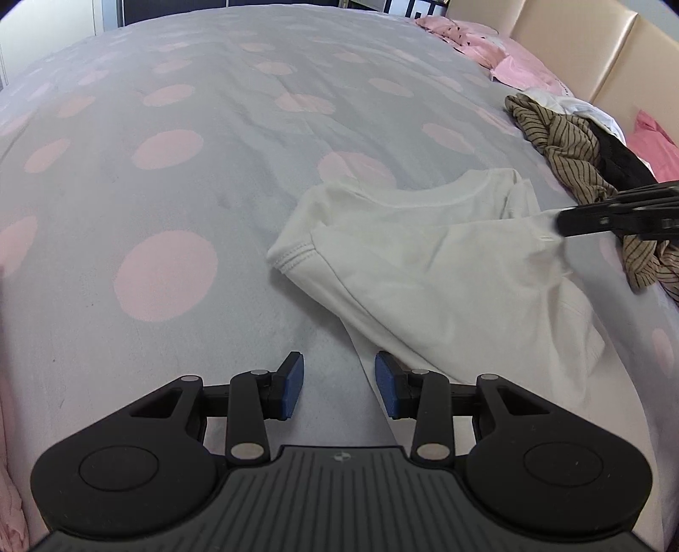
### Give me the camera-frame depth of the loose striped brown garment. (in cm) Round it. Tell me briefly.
Roughly 39 centimetres from the viewpoint.

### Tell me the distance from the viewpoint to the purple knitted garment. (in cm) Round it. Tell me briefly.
I can't see the purple knitted garment here.

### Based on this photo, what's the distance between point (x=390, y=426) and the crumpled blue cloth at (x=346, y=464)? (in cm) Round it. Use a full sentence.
This image doesn't seem to have a crumpled blue cloth in it.

